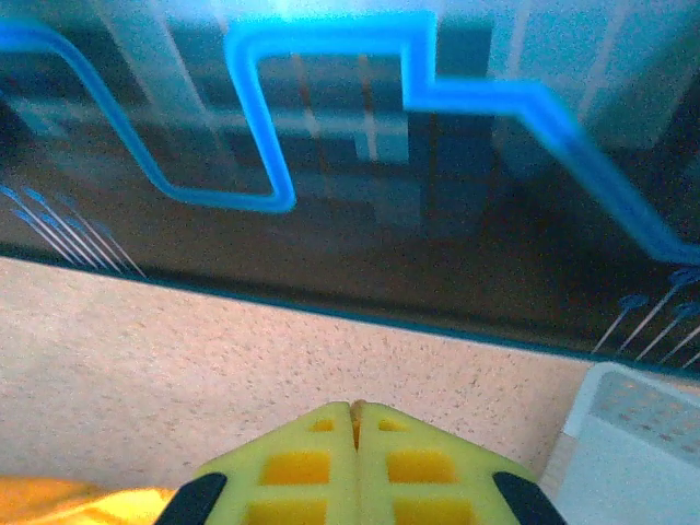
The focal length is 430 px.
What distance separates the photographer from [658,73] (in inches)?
7.46

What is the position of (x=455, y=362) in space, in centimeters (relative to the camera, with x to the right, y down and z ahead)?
(9.7, 9.0, 40.2)

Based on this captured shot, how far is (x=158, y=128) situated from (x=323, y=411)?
11.27 inches

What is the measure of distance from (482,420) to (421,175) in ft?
0.737

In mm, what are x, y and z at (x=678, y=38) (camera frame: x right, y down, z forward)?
(136, -95, 176)

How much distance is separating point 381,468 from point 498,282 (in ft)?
1.014

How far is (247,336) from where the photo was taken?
447 mm

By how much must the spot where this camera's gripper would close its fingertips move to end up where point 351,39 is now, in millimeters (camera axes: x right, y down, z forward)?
(-1, -149, 121)

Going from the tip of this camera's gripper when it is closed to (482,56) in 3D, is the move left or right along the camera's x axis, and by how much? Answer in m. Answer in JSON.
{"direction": "right", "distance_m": 0.061}

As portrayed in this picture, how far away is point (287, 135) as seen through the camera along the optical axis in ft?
0.909

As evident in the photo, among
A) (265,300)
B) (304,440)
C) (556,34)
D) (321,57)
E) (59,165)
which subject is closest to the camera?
(304,440)

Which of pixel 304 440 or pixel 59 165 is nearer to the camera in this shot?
pixel 304 440

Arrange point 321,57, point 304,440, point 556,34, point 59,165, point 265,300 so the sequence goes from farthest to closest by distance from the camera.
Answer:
point 265,300 > point 59,165 > point 321,57 > point 556,34 > point 304,440

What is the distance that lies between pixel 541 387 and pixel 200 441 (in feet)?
1.027

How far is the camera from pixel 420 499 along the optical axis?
0.191 feet

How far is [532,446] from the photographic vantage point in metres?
0.353

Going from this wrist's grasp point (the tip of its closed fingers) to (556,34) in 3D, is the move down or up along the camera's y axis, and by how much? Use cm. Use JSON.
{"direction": "up", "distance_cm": 13.7}

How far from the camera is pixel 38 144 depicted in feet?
1.171

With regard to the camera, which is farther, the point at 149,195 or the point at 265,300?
the point at 265,300

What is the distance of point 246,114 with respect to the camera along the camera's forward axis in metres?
0.272

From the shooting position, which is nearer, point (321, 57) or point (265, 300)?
point (321, 57)

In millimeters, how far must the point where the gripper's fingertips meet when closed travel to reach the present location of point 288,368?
341

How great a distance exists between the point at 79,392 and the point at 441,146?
43.0 centimetres

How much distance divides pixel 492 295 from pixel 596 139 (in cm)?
17.3

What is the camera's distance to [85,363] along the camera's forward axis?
45.4 centimetres

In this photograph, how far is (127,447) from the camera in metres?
0.397

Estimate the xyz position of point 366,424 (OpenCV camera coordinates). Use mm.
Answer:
(3, 29, 79)
